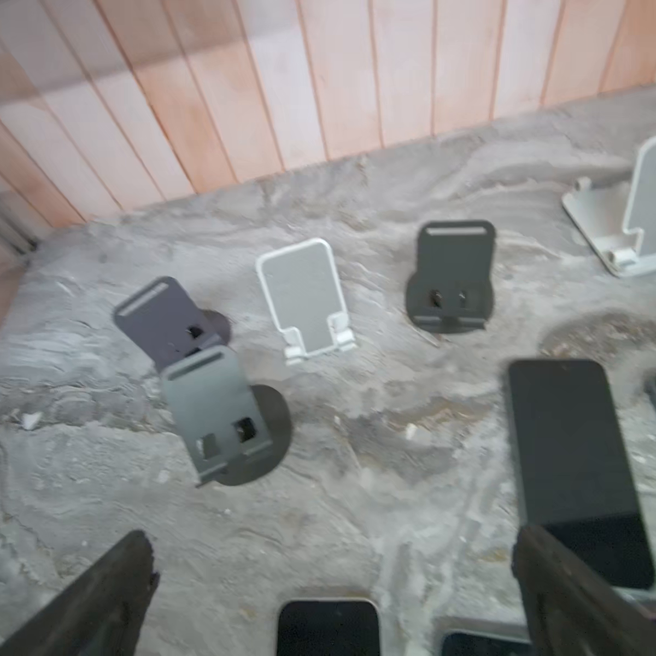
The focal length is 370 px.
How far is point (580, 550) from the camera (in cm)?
23.6
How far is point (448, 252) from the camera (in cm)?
28.4
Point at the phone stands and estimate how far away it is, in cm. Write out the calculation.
Position in the image: (306, 296)
Endpoints: (289, 246), (322, 354)
Size in the image = sqrt((322 - 289)^2 + (354 - 246)^2) = 113 px
Real size: about 9.8 cm
Depth = focal length * real size / size in the image = 370 * 9.8 / 113 = 32.1 cm
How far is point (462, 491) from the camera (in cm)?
27.1
